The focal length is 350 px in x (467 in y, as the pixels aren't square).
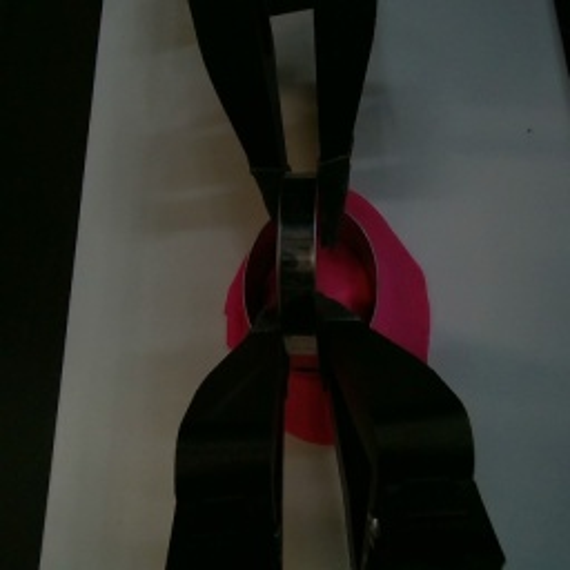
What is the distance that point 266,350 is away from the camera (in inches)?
4.11

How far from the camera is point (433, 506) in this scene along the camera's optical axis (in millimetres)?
68

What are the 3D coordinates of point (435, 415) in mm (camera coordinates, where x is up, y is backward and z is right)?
(-20, -73, 32)

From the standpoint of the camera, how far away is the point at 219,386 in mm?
87

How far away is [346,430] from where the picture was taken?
0.11 meters

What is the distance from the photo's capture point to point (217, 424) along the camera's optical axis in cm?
7.4

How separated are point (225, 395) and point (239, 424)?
0.41 inches

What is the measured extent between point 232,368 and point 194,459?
0.086ft

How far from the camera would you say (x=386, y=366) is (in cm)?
9.1

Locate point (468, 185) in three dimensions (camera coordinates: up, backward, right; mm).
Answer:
(38, -177, 95)

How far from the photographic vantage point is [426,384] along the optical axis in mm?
82

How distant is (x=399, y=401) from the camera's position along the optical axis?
7.7cm

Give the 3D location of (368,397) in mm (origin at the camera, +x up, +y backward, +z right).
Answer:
(-19, -80, 20)

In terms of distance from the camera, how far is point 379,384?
0.08 m
